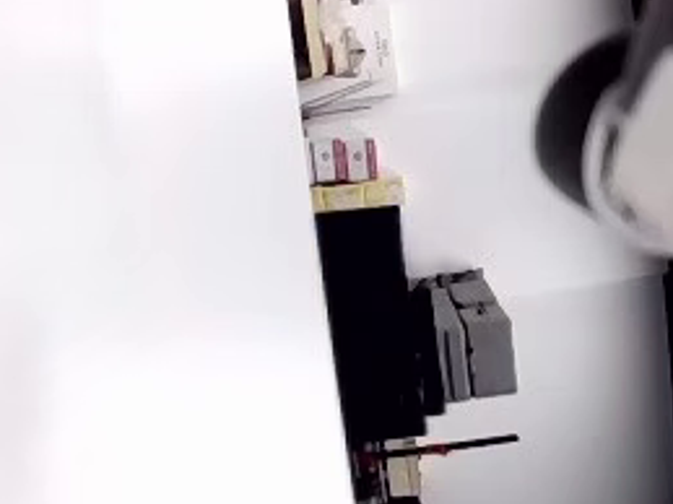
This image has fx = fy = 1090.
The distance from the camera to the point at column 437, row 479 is 442 cm.
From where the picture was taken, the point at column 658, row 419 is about 426 cm away.
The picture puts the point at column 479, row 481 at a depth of 440 cm.
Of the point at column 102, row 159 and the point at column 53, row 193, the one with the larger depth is the point at column 102, row 159.
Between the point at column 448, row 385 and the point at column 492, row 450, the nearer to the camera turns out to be the point at column 448, row 385.
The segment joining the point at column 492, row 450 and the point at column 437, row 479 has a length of 26 cm.
